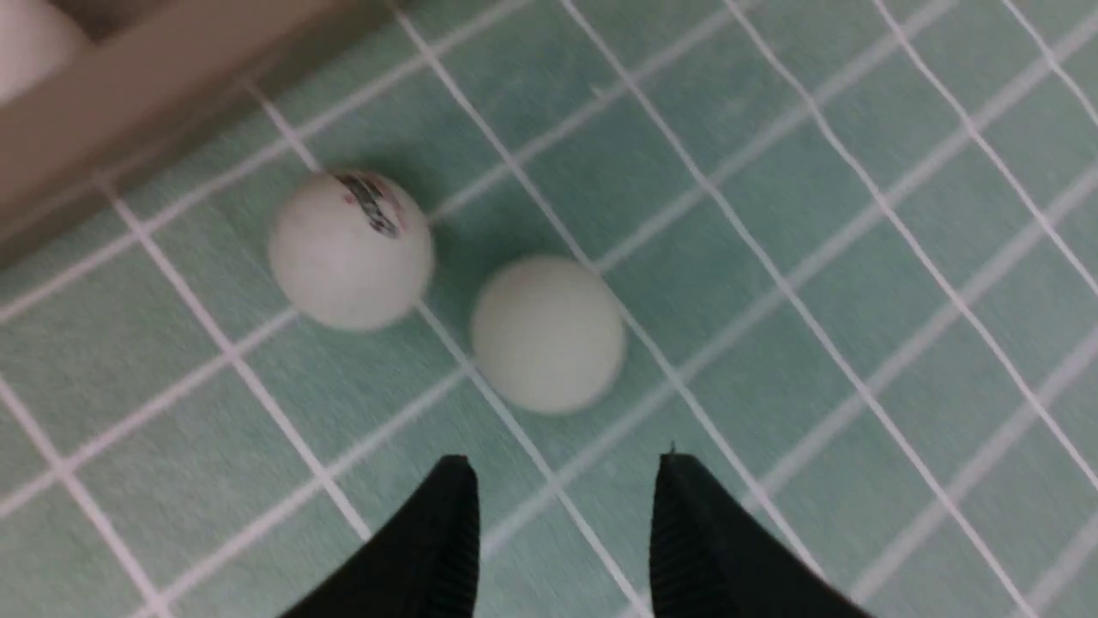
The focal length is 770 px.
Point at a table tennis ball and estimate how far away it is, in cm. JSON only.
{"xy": [44, 39], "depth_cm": 18.3}
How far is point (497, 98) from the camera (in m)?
0.236
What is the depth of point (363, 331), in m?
0.210
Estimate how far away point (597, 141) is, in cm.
24.1
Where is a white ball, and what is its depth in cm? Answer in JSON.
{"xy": [546, 318], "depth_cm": 19.2}
